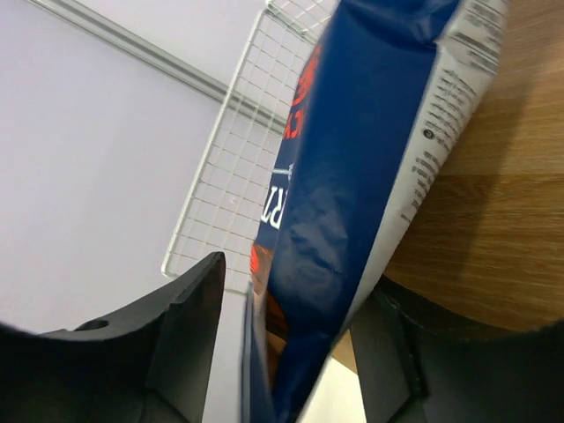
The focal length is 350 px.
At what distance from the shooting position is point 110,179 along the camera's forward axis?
62.3cm

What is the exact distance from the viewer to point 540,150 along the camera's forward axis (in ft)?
0.40

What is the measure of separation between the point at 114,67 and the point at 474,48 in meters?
0.67

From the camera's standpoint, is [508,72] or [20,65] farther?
[20,65]

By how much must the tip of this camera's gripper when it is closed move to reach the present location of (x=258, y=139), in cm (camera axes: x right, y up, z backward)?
(-5.5, 17.8, -57.8)

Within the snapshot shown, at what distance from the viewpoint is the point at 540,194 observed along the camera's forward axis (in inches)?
4.58

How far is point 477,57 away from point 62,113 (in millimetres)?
663

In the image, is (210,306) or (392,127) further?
(210,306)

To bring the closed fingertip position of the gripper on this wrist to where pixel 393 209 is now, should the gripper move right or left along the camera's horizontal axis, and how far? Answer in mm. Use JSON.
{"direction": "right", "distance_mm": 30}

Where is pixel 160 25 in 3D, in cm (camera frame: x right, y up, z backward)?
(-20.3, 31.0, -55.7)

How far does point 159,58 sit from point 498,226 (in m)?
0.66

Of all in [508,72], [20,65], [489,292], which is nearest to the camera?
[489,292]

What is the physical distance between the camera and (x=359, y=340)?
0.12 meters

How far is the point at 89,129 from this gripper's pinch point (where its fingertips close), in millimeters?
591

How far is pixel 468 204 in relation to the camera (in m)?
0.14

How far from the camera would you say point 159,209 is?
2.196 feet

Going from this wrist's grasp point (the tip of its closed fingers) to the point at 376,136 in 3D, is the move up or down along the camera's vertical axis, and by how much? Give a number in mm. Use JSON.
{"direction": "up", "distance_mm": 40}

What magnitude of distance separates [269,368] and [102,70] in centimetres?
66.9

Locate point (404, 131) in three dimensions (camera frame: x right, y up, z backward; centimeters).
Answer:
(3.1, 2.2, -9.0)

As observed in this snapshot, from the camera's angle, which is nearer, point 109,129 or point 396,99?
point 396,99

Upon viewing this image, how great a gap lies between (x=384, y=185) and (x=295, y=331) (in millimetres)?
46

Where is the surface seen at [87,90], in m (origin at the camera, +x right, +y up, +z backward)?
(-0.344, 0.217, -0.594)

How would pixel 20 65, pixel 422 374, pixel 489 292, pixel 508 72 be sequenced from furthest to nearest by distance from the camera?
1. pixel 20 65
2. pixel 508 72
3. pixel 489 292
4. pixel 422 374

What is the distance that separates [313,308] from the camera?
94mm

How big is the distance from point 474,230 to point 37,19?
0.71 metres

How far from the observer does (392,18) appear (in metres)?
0.09

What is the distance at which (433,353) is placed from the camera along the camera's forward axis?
0.06 meters
